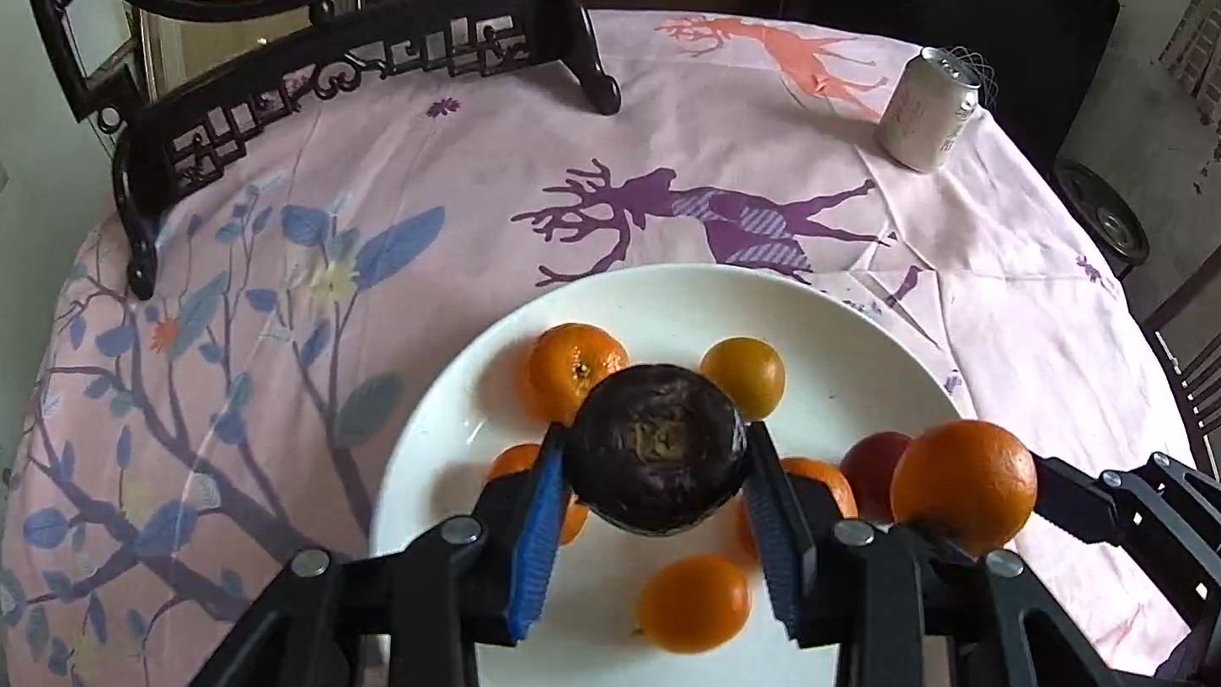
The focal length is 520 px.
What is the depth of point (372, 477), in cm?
19.2
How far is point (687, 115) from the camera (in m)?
0.368
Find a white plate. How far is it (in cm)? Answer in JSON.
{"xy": [436, 441], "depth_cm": 18.1}
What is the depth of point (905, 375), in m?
0.220
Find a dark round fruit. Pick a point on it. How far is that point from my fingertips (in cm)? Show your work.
Where the fingertips would meet: pixel (654, 436), depth ≈ 13.1 cm
Dark round fruit: pixel (657, 460), depth ≈ 10.7 cm
Ahead = object depth − fingertip depth = 10.7 − 13.1 = -2.4 cm
Right of the fingertips ≈ 0.1 cm
Down from the fingertips ≈ -0.1 cm
Distance = √(ahead² + right² + down²) = √((-2.4)² + 0.1² + (-0.1)²) = 2.4 cm
